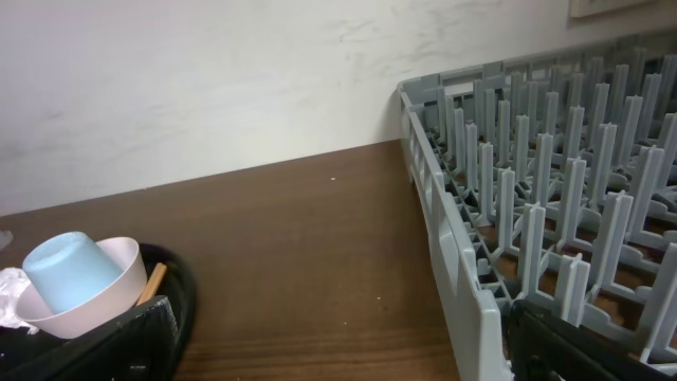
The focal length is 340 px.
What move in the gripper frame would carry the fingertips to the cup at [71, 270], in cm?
left: 25.1, down: 13.2 and forward: 18.6
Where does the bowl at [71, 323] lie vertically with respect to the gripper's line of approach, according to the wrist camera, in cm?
down: 17.3
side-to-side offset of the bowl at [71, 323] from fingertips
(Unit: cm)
left: 24.6
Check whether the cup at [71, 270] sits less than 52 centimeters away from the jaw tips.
Yes
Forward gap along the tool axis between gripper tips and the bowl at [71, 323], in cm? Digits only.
16.1
